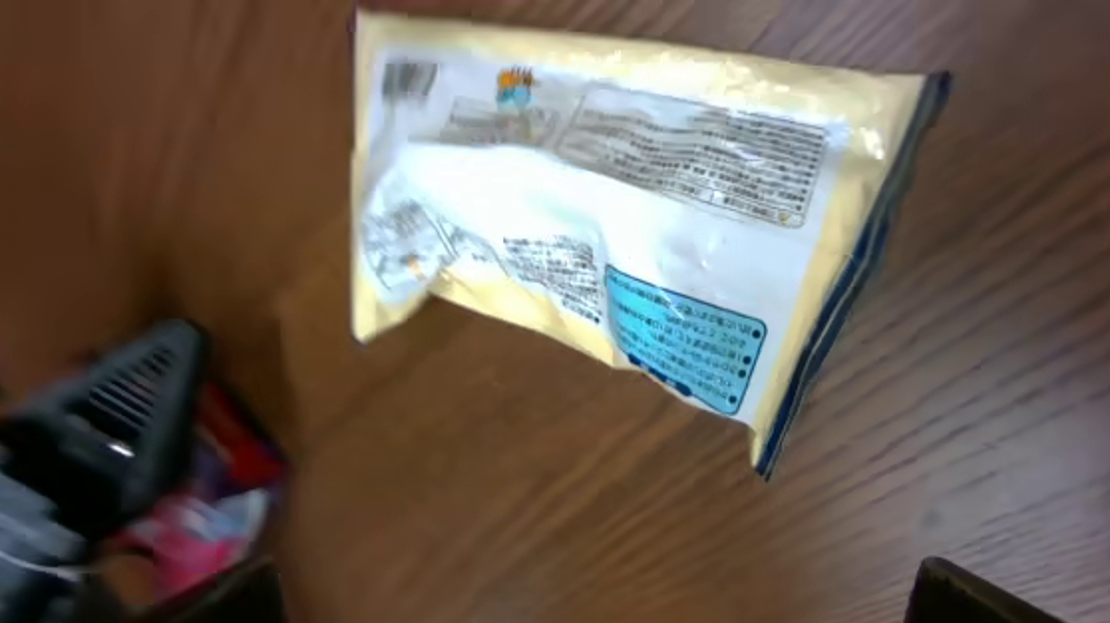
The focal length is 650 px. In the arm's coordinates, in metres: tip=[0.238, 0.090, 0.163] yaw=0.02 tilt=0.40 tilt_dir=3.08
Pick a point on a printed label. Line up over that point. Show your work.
Printed label: at (693, 341)
Where the gripper would land: (755, 315)
Offset right in the picture: about -0.018 m
Offset up in the picture: about -0.010 m
Picture right, in the arm's axes = (cos(yaw), sin(yaw)) = (cos(0.02), sin(0.02)) = (1.000, 0.020)
Picture up, in the arm's axes = (-sin(yaw), cos(yaw)) = (-0.020, 1.000)
Move = offset right * picture right + offset up * picture up = -0.018 * (1.000, 0.020) + (-0.010) * (-0.020, 1.000) = (-0.018, -0.010) m
New position = tip + move = (0.238, 0.090) + (-0.018, -0.010) = (0.220, 0.080) m
Length of the move = sqrt((-0.018)^2 + (-0.010)^2) = 0.021 m
Lined up to begin with (within 0.02 m)? 0.021 >= 0.02, so no
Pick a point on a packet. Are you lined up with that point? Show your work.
Packet: at (631, 192)
Where the gripper would land: (755, 315)
Offset right in the picture: about -0.044 m
Offset up in the picture: about 0.036 m
Picture right, in the arm's axes = (cos(yaw), sin(yaw)) = (cos(0.02), sin(0.02)) = (1.000, 0.020)
Picture up, in the arm's axes = (-sin(yaw), cos(yaw)) = (-0.020, 1.000)
Move = offset right * picture right + offset up * picture up = -0.044 * (1.000, 0.020) + 0.036 * (-0.020, 1.000) = (-0.045, 0.035) m
New position = tip + move = (0.238, 0.090) + (-0.045, 0.035) = (0.193, 0.125) m
Length of the move = sqrt((-0.045)^2 + 0.035^2) = 0.057 m
Lined up (within 0.02 m)? 0.057 >= 0.02, so no
